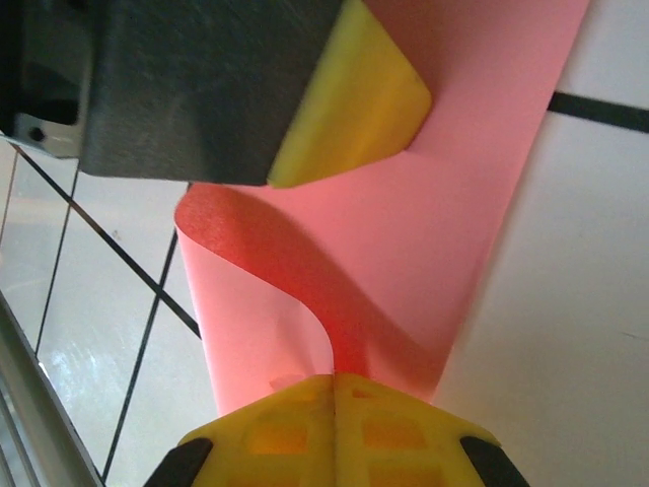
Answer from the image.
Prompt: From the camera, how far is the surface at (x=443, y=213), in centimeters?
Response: 9.0 cm

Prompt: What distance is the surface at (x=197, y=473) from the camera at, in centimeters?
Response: 5.5 cm

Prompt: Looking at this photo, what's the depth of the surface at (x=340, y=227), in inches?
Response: 4.2 in

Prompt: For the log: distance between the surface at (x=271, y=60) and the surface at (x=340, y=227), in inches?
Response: 2.1 in

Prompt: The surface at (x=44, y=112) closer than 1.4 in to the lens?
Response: no

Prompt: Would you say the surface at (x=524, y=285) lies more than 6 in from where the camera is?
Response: no

